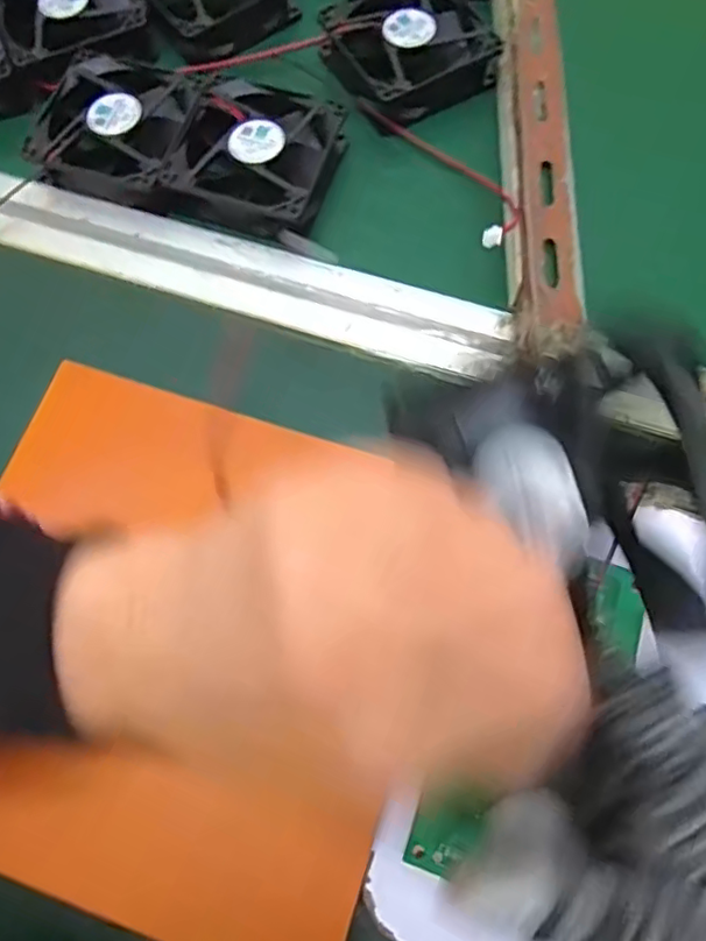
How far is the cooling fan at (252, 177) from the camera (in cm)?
35.8
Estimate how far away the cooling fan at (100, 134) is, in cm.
36.7
